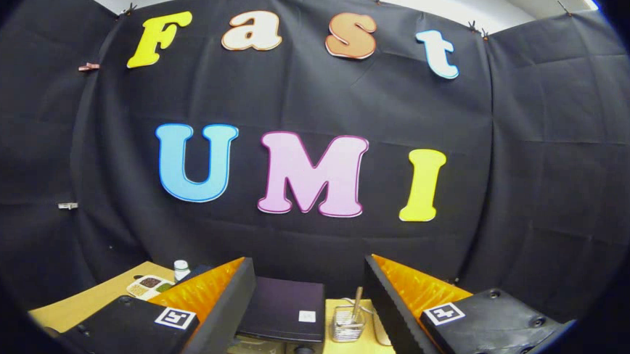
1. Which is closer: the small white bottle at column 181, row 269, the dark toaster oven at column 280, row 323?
dark toaster oven
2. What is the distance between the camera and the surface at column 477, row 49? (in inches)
32
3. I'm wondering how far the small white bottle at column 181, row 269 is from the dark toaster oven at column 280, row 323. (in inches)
14
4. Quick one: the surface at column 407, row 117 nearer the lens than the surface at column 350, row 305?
No.
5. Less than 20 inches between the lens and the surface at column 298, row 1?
No.
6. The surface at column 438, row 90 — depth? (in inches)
33
